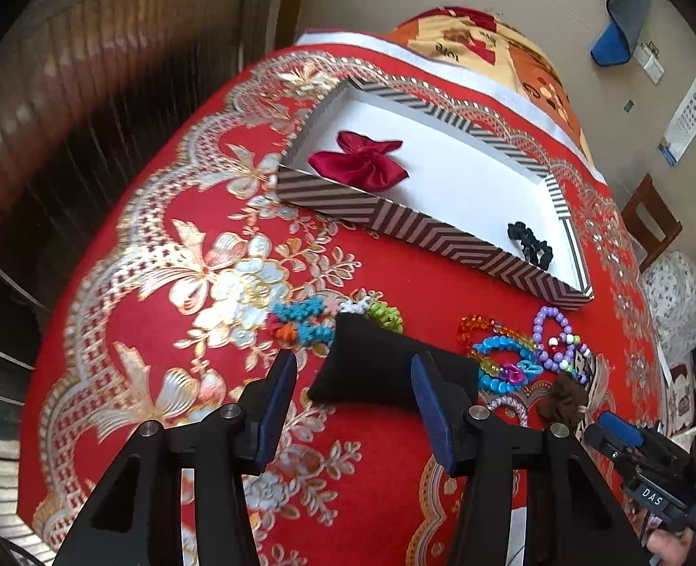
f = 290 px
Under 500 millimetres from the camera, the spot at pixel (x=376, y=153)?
yes
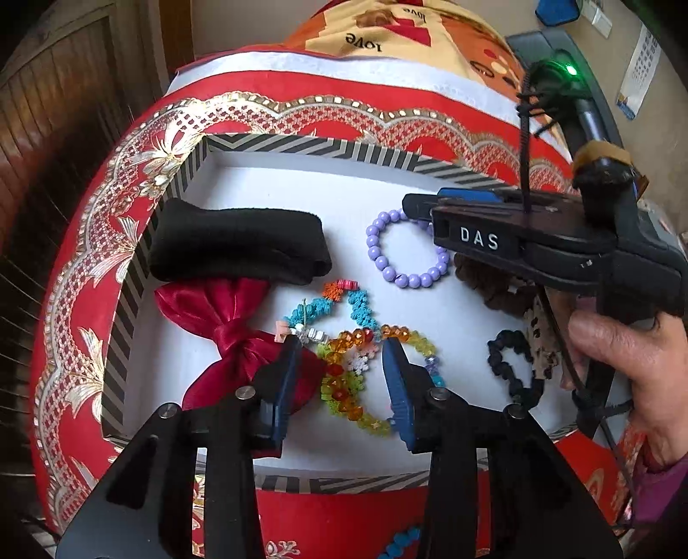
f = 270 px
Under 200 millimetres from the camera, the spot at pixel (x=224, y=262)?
yes
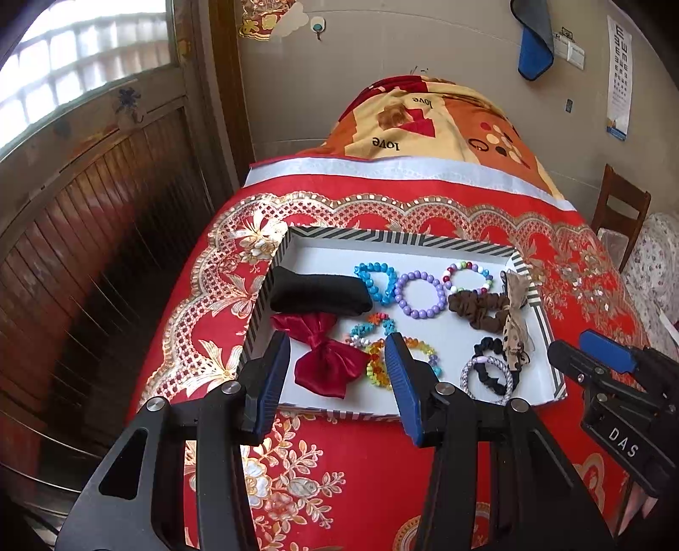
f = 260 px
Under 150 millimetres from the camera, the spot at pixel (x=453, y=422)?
yes
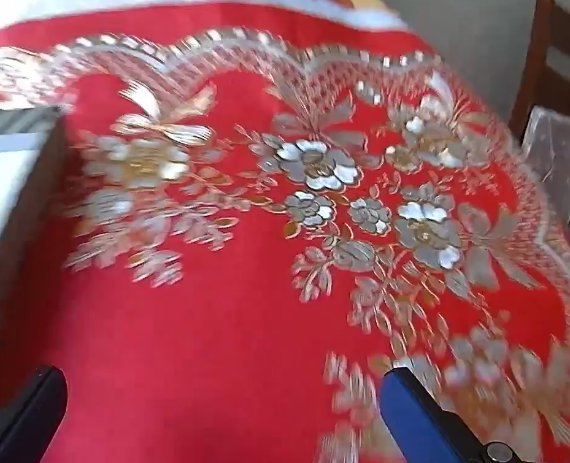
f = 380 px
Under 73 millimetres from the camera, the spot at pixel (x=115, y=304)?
no
